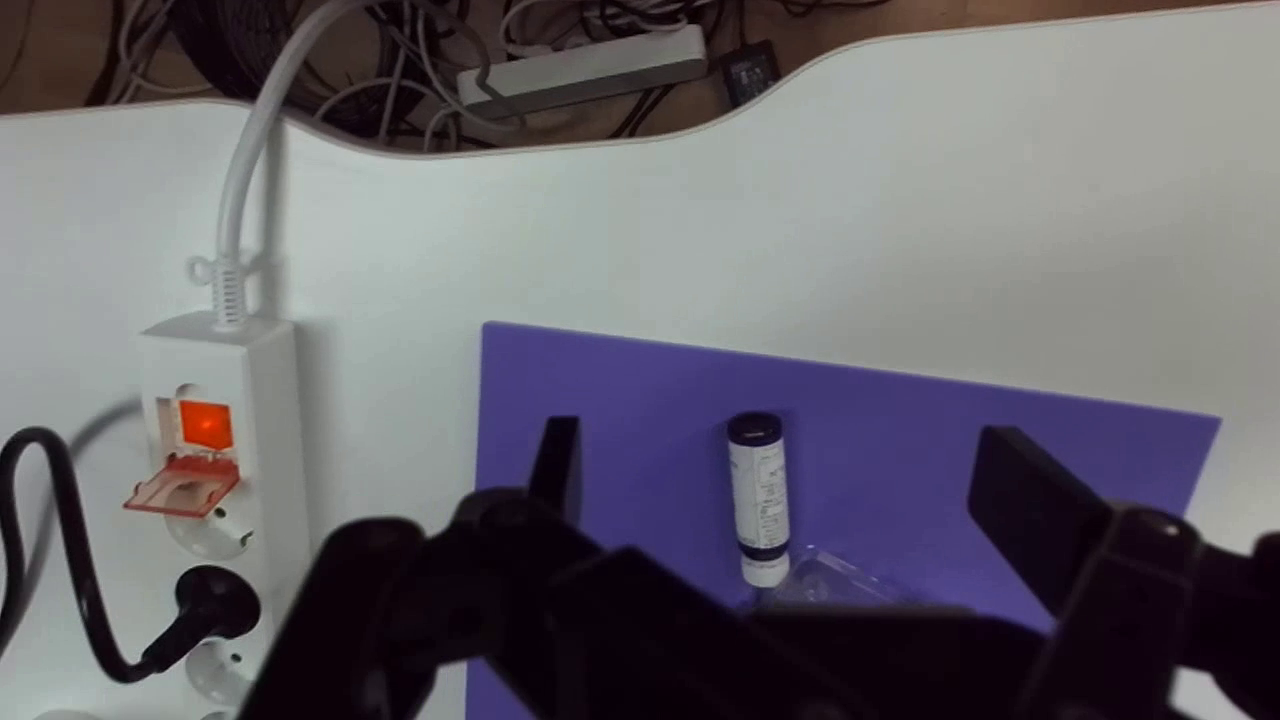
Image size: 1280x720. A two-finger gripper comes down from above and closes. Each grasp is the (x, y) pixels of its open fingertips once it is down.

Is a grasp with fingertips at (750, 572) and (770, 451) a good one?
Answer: No

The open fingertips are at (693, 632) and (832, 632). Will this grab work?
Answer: No

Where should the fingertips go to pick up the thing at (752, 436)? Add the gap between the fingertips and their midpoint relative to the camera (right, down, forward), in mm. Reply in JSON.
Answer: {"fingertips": [[710, 513], [809, 505]], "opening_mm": 45, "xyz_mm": [53, 67, 339]}

